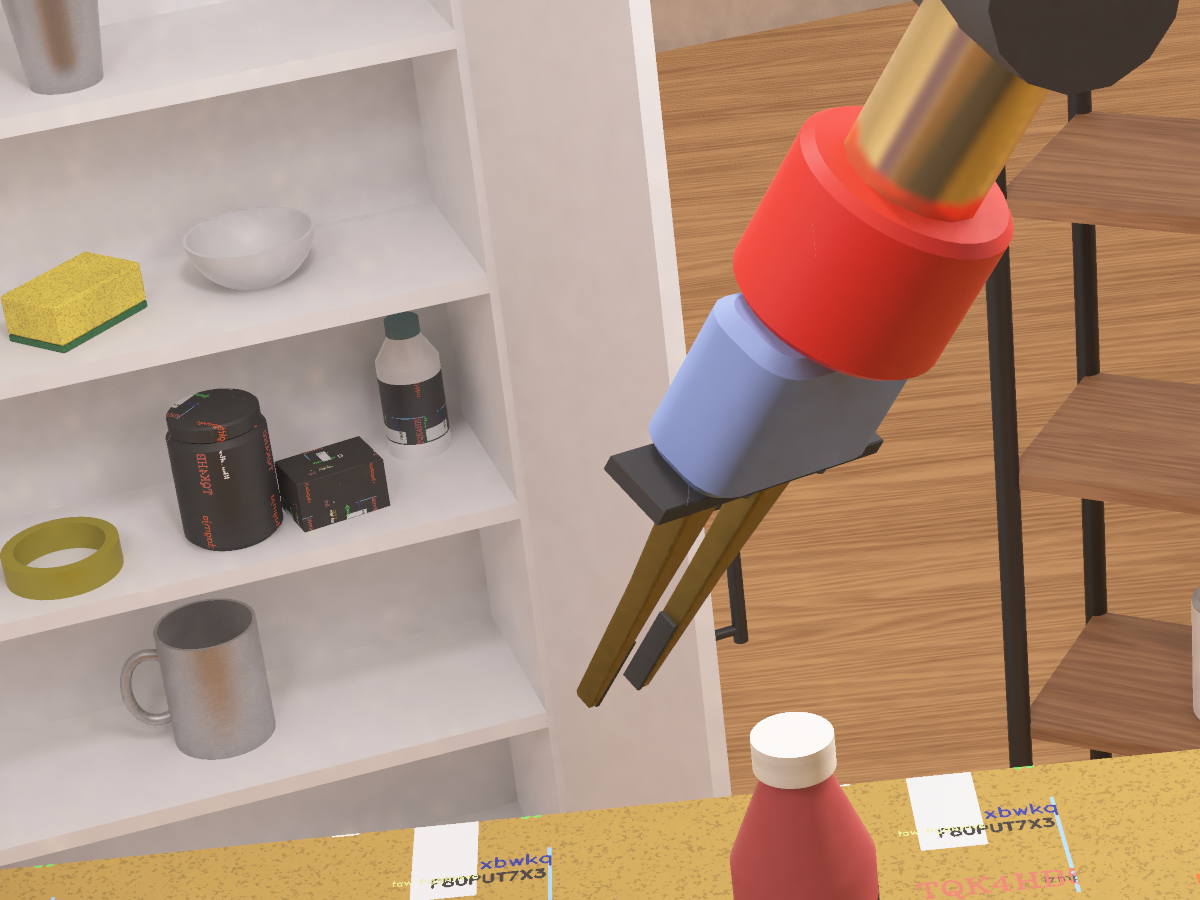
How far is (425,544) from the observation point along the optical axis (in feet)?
8.358

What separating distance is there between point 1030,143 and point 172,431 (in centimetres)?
211.1

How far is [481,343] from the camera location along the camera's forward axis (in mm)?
2343

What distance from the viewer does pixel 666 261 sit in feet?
6.122

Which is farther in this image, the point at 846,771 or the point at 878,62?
the point at 878,62

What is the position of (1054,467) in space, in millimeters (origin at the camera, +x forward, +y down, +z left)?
(2199, 14, -354)

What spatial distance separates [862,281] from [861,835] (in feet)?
1.058

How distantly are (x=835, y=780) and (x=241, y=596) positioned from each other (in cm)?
155.7

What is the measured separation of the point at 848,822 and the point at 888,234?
32.8cm

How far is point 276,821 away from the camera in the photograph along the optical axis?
8.595ft

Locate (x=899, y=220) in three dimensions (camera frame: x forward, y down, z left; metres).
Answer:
(0.743, -0.060, -0.079)

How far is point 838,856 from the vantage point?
1004 millimetres

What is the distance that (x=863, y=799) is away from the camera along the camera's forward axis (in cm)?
126.2

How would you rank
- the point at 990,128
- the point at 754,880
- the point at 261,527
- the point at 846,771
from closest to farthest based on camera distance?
the point at 990,128 → the point at 754,880 → the point at 261,527 → the point at 846,771

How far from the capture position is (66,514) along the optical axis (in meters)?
2.415

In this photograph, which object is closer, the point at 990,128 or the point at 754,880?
the point at 990,128

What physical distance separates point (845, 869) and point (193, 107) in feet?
4.745

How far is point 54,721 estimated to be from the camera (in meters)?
2.511

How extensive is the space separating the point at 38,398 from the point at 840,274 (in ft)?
5.637

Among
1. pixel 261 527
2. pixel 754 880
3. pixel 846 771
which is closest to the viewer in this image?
pixel 754 880

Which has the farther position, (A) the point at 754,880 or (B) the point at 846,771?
(B) the point at 846,771

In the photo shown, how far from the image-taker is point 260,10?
226.0cm

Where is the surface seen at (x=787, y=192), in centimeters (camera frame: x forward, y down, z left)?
(76.0, -6.9, -5.0)
